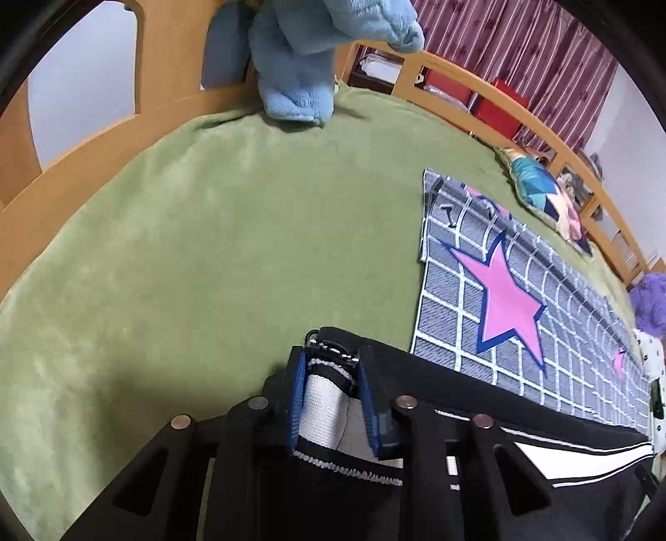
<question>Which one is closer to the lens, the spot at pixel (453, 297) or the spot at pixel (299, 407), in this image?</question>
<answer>Should be the spot at pixel (299, 407).</answer>
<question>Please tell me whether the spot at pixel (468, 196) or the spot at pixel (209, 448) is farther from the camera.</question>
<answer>That would be the spot at pixel (468, 196).</answer>
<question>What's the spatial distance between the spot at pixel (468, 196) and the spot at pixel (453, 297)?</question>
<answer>Estimated: 15.2 cm.</answer>
